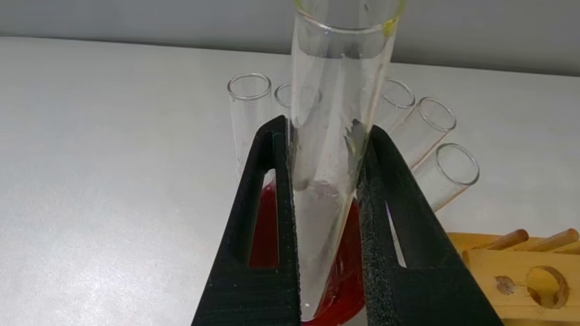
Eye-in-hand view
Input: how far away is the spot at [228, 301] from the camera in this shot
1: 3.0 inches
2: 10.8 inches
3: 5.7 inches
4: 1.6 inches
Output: 1
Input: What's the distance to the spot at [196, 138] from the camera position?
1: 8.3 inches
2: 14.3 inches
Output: 2
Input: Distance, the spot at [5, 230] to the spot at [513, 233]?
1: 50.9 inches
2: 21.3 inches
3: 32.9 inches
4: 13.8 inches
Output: 4
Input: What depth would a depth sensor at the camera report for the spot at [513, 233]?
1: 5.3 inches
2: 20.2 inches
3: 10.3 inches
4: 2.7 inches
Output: 3
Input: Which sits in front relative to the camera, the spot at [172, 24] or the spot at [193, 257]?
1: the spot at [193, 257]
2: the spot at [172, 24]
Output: 1
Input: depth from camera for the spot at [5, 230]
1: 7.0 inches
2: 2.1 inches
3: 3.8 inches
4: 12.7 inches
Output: 4
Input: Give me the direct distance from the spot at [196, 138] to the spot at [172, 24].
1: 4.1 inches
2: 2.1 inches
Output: 1
